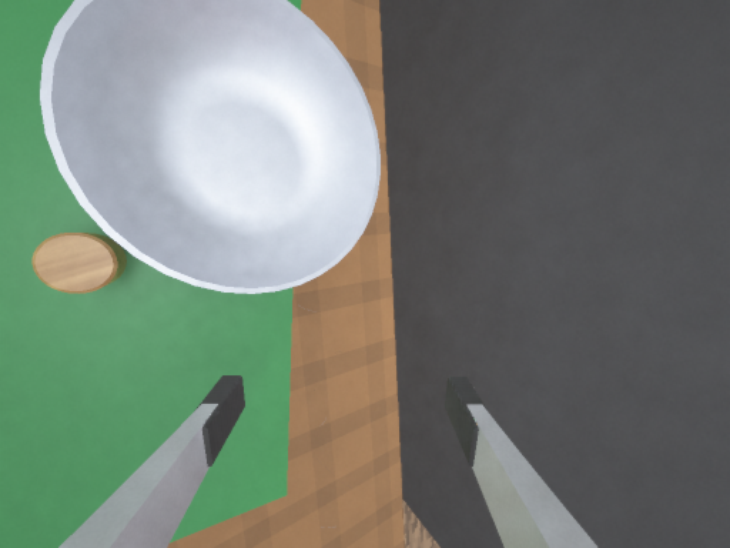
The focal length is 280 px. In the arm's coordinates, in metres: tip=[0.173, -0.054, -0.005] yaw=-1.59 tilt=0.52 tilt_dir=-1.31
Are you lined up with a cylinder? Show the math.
Cylinder: at (79, 261)
Spot straight below the gripper: (287, 329)
Gap right in the picture ≈ -0.098 m
Gap up in the picture ≈ 0.052 m
Picture right, in the arm's axes = (cos(yaw), sin(yaw)) = (cos(-1.59), sin(-1.59)) = (-0.019, -1.000)
Picture up, in the arm's axes = (-sin(yaw), cos(yaw)) = (1.000, -0.019)
Move = gap right · picture right + gap up · picture up = -0.098 · (-0.019, -1.000) + 0.052 · (1.000, -0.019) = (0.054, 0.097) m
Target = tip + move = (0.173, -0.054) + (0.054, 0.097) = (0.227, 0.043) m
Distance to move = √(0.054² + 0.097²) = 0.111 m
Lined up (within 0.02 m)? 0.111 ≥ 0.02, so no
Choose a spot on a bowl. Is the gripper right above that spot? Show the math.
Bowl: at (213, 137)
Spot straight below the gripper: (287, 329)
Gap right in the picture ≈ -0.042 m
Gap up in the picture ≈ 0.121 m
Picture right, in the arm's axes = (cos(yaw), sin(yaw)) = (cos(-1.59), sin(-1.59)) = (-0.019, -1.000)
Picture up, in the arm's axes = (-sin(yaw), cos(yaw)) = (1.000, -0.019)
Move = gap right · picture right + gap up · picture up = -0.042 · (-0.019, -1.000) + 0.121 · (1.000, -0.019) = (0.122, 0.040) m
Target = tip + move = (0.173, -0.054) + (0.122, 0.040) = (0.295, -0.014) m
Distance to move = √(0.122² + 0.040²) = 0.128 m
Lined up (within 0.02 m)? 0.128 ≥ 0.02, so no
